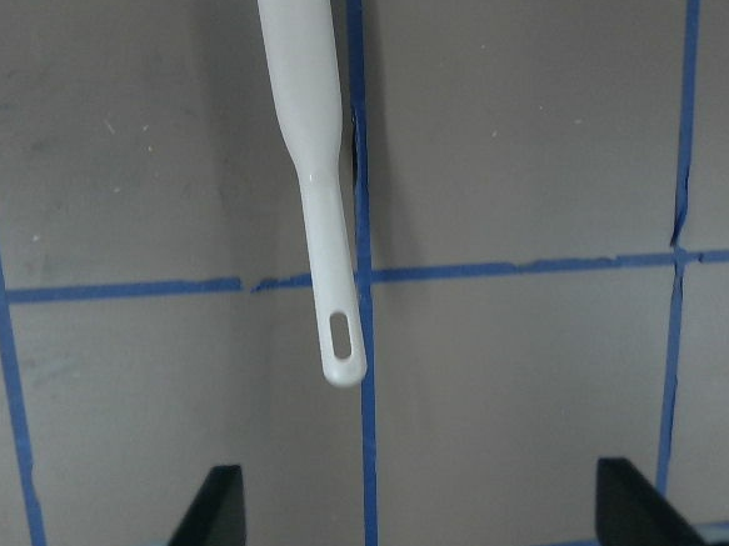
Q1. Pixel column 604, row 497 and pixel column 635, row 104: which one is nearer to the camera?
A1. pixel column 604, row 497

Q2. What's the distance to pixel column 560, row 86 from the camera position? No need to be exact.
A2. 39 cm

Q3. Estimate the distance from the camera to pixel column 225, row 91. No need to be exact.
A3. 36 cm

Q4. For this photo, is pixel column 474, row 536 or pixel column 178, row 138 closer to the camera?
A4. pixel column 178, row 138

Q5. Pixel column 419, row 163 — depth? No need to be exact.
A5. 39 cm

Q6. How far apart are pixel column 635, row 104 and pixel column 604, row 497 in real space, point to point? No need to be exact.
A6. 34 cm

